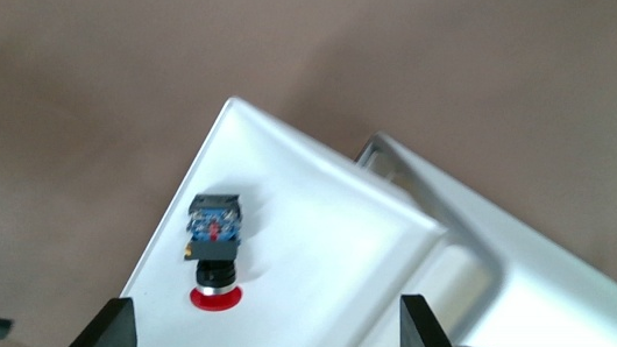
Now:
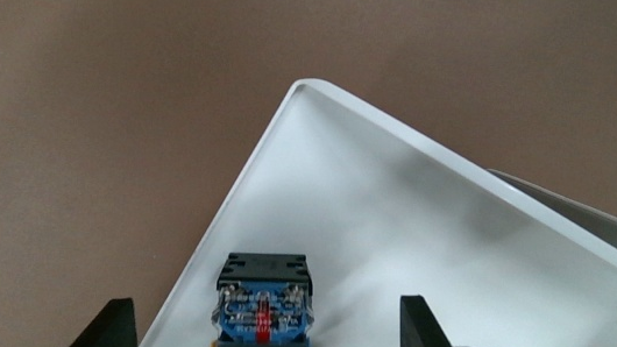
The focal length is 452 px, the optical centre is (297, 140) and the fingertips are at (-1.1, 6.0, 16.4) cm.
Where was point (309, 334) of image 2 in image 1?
[240, 236]
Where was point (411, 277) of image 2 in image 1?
[300, 205]
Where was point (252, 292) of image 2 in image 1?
[207, 215]
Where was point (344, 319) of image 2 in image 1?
[261, 229]
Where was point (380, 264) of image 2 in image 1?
[283, 198]
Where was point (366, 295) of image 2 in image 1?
[275, 215]
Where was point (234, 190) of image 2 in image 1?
[194, 165]
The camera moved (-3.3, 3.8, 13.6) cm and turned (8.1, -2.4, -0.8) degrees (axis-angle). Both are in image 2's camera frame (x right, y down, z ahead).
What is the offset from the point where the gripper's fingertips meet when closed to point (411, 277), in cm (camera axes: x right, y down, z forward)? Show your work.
Same point in image 1: (300, 205)
Lens distortion: small
With the camera's turn undone = (300, 205) rotated by (-8.1, 2.4, 0.8) degrees = (318, 272)
Disparity in x = 318 - 411 = -93 px
Pixels from centre = 318 - 297 = 21 px
Depth = (focal length * move right - pixels from centre * move ahead) / disparity = (452 * (-3.3) - 21 * 13.6) / (-93) = (-1491.6 - 285.6) / (-93) = -1777.2 / (-93) = 19.1 cm
Right of the camera = (x - centre x) * depth / focal length = (411 - 297) * 19.1 / 452 = 4.8 cm
Down from the camera = (y - centre y) * depth / focal length = (277 - 140) * 19.1 / 452 = 5.8 cm
From the fingertips = (right, down, depth) - fingertips = (4.8, 5.8, 19.1) - (-1.1, 6.0, 16.4) = (5.9, -0.2, 2.7) cm
Would closing now pinch that exact spot? no
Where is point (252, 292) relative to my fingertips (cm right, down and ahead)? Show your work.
Same point in image 1: (207, 215)
Lens distortion: small
With the camera's turn undone = (207, 215) rotated by (-8.1, 2.4, 0.8) degrees = (222, 281)
Disparity in x = 222 - 252 = -30 px
Pixels from centre = 222 - 297 = -75 px
Depth = (focal length * move right - pixels from centre * move ahead) / disparity = (452 * (-3.3) - (-75) * 13.6) / (-30) = (-1491.6 - (-1020)) / (-30) = -471.6 / (-30) = 15.7 cm
Right of the camera = (x - centre x) * depth / focal length = (252 - 297) * 15.7 / 452 = -1.6 cm
Down from the camera = (y - centre y) * depth / focal length = (292 - 140) * 15.7 / 452 = 5.3 cm
From the fingertips = (right, down, depth) - fingertips = (-1.6, 5.3, 15.7) - (-1.1, 6.0, 16.4) = (-0.5, -0.7, -0.7) cm
Would closing now pinch that exact spot? yes
